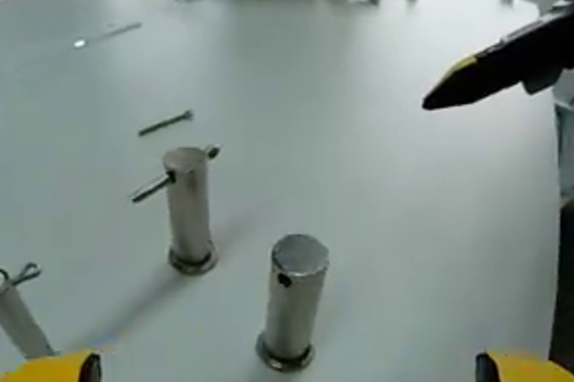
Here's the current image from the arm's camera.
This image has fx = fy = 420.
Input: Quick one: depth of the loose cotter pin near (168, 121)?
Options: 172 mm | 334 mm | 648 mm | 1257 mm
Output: 334 mm
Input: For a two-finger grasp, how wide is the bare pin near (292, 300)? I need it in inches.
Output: 0.7 in
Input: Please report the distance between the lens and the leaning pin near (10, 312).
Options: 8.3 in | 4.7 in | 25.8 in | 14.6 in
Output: 4.7 in
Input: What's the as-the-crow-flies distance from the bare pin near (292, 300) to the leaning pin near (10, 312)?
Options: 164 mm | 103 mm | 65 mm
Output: 103 mm
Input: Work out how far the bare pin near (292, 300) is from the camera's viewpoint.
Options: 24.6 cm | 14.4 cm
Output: 14.4 cm
